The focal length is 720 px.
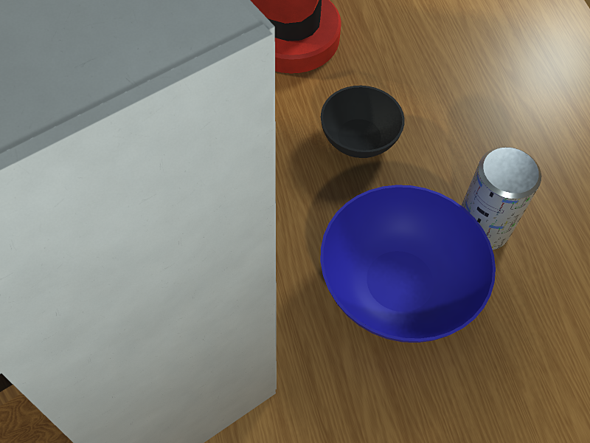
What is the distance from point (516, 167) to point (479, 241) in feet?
0.304

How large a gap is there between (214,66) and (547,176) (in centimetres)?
69.3

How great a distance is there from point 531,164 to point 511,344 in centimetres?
19.7

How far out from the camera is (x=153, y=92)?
289mm

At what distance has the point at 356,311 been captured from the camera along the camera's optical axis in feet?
2.560

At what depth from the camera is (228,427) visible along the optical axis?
2.412 feet

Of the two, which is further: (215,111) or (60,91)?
(215,111)

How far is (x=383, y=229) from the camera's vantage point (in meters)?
0.839

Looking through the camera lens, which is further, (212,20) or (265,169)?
(265,169)

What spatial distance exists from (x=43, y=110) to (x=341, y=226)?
1.801ft

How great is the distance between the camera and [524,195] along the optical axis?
0.742 m

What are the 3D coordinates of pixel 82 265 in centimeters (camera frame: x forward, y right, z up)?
(35.0, -10.4, -2.1)

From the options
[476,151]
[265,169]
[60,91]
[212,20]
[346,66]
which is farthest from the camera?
[346,66]

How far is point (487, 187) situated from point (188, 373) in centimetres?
37.5

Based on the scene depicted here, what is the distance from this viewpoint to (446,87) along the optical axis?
0.968 metres

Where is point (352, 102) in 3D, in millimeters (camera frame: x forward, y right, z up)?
(925, 74, 153)

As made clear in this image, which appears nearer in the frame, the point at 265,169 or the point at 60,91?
the point at 60,91

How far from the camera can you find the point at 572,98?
0.963 metres

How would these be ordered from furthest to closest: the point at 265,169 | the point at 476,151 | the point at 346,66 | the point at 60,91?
the point at 346,66
the point at 476,151
the point at 265,169
the point at 60,91

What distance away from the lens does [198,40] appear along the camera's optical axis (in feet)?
1.000

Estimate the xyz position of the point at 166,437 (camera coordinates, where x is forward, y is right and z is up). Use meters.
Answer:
(0.638, -0.114, -0.191)

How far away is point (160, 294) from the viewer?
424mm

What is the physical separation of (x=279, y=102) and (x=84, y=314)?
1.988 ft
